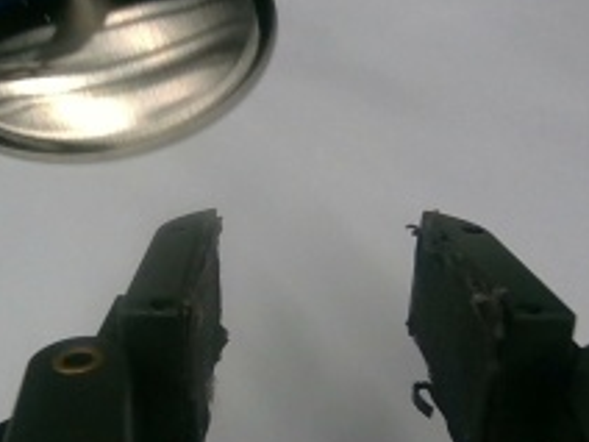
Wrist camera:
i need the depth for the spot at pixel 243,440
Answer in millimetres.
roughly 161 millimetres
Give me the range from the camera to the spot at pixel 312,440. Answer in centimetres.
roughly 16.3 centimetres
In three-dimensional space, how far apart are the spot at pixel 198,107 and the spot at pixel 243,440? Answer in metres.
roughly 0.119 metres
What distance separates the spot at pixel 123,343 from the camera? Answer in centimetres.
roughly 7.3 centimetres
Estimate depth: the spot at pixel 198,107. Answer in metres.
roughly 0.220 metres
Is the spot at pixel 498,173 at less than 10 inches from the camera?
yes
